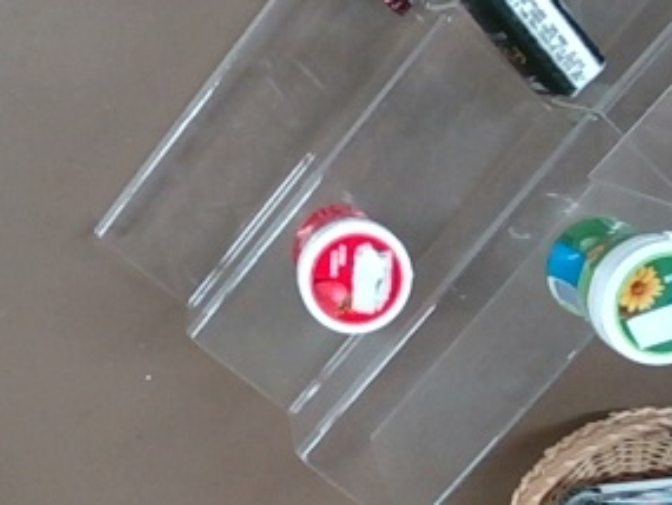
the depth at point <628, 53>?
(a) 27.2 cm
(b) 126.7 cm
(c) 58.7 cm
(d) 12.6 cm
(c) 58.7 cm

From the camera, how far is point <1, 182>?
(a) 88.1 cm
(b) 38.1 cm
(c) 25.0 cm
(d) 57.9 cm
(d) 57.9 cm

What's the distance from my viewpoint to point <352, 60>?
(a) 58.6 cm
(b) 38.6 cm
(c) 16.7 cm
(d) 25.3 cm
(a) 58.6 cm

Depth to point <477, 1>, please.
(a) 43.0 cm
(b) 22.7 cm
(a) 43.0 cm

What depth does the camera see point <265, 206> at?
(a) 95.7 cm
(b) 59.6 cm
(b) 59.6 cm

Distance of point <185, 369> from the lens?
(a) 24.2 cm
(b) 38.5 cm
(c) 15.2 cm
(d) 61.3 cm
(d) 61.3 cm

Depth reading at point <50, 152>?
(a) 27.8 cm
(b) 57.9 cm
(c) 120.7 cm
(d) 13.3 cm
(b) 57.9 cm

